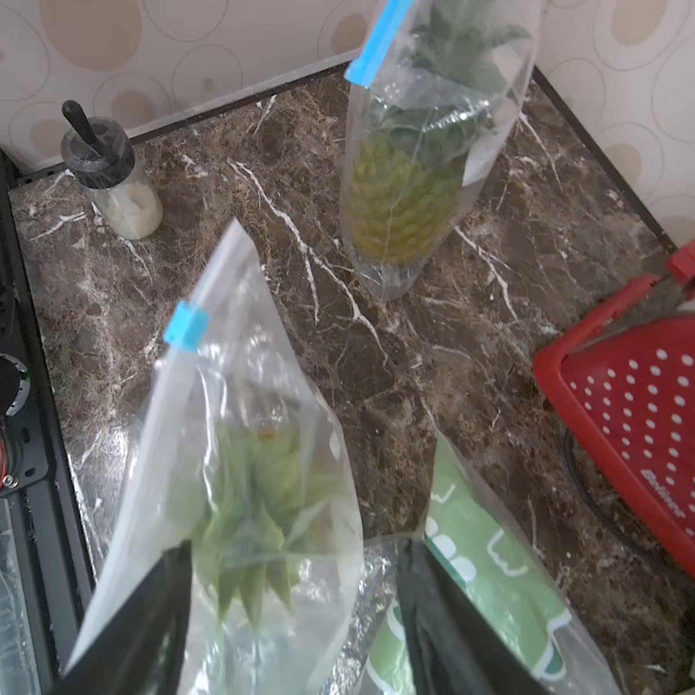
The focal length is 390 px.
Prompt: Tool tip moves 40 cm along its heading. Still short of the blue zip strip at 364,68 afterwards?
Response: nope

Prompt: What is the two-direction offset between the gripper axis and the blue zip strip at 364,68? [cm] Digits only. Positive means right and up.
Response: 3.5, 11.9

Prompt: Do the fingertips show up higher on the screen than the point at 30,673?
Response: yep

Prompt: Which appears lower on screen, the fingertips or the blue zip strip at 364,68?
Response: the fingertips

